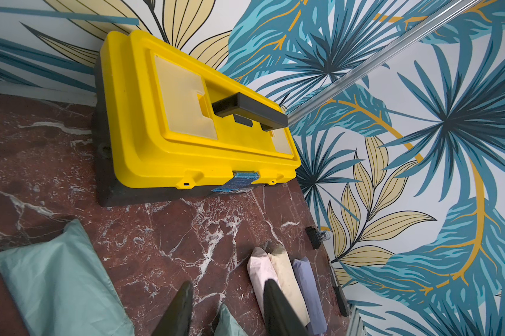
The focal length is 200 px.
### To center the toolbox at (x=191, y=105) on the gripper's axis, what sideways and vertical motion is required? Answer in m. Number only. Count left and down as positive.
0.045, -0.050

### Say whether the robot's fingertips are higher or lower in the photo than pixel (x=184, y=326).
higher

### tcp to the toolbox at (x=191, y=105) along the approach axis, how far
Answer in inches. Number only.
7.3

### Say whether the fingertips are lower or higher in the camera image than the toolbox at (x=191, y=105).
lower

